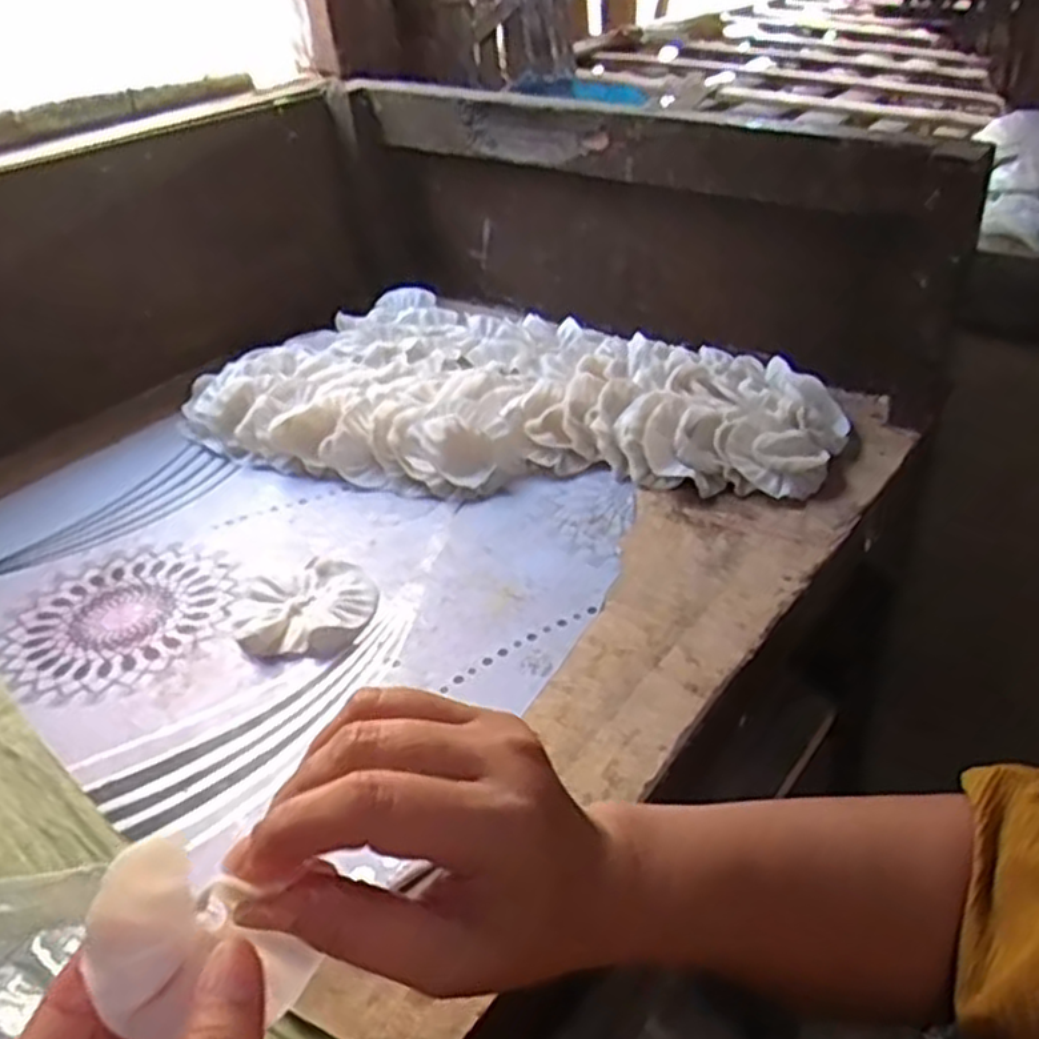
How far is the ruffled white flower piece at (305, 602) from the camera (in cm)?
51.7
